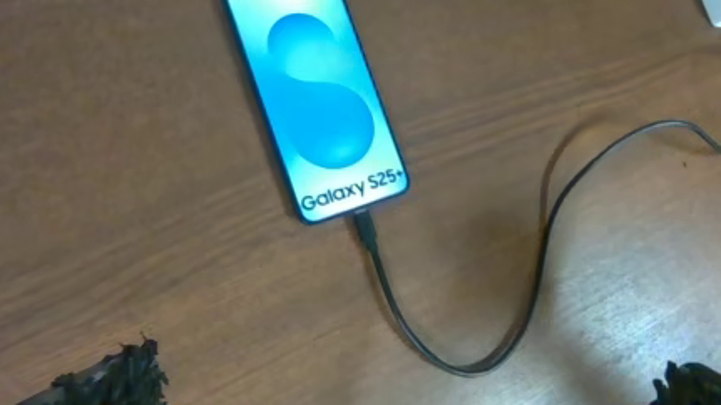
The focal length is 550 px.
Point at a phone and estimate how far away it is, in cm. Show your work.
Pixel: (328, 126)
Opposite edges: (261, 107), (368, 70)
Span in the image = sqrt((368 - 261)^2 + (107 - 70)^2) = 113 px
Actual span ≈ 7.4 cm
Distance from the camera = focal length * actual span / span in the image = 550 * 7.4 / 113 = 36.0 cm
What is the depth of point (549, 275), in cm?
39.6
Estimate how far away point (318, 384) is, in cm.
32.1
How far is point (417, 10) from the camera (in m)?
0.392
